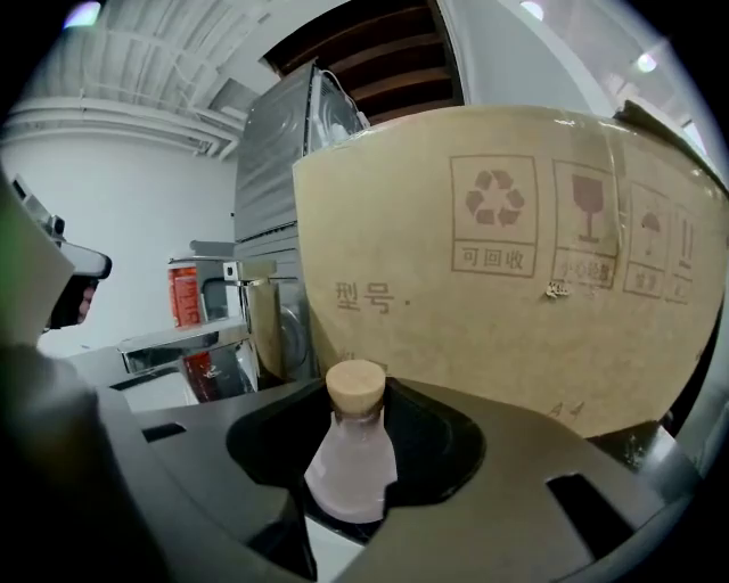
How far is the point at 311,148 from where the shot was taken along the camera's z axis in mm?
478

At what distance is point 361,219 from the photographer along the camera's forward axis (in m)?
0.123

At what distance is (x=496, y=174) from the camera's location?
0.069 metres

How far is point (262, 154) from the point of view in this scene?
53.9 centimetres

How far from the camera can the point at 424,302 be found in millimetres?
113

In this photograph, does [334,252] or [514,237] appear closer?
[514,237]

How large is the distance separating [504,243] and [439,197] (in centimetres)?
4.5

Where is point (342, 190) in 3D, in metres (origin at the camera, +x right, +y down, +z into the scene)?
(-0.017, -0.080, 0.125)

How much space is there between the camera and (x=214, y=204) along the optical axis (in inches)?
58.83

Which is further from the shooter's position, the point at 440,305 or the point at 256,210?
the point at 256,210

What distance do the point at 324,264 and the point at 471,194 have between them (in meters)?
0.128

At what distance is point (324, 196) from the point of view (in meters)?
0.136

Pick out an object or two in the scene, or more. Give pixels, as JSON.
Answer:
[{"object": "small clear flask-shaped bottle", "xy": [346, 456]}]

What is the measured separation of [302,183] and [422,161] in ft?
0.379

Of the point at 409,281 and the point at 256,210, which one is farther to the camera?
the point at 256,210

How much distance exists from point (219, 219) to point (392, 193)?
238.0cm

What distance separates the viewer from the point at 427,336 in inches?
4.65

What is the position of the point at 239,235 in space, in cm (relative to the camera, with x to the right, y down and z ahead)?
(-56.1, -25.2, 65.9)
